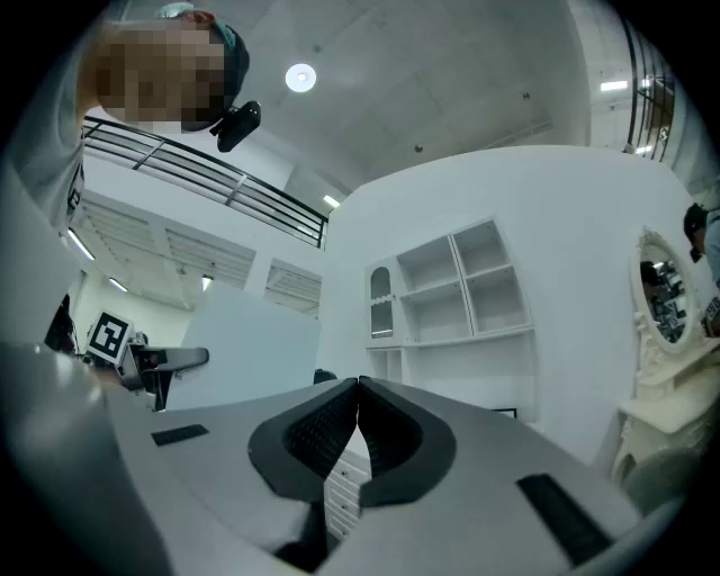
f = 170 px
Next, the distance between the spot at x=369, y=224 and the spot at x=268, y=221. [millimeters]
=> 1634
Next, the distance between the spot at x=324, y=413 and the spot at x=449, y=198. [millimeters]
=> 1744
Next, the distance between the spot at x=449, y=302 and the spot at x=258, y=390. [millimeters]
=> 1165
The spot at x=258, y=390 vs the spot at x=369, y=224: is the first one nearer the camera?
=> yes
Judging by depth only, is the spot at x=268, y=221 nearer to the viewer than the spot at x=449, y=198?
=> no
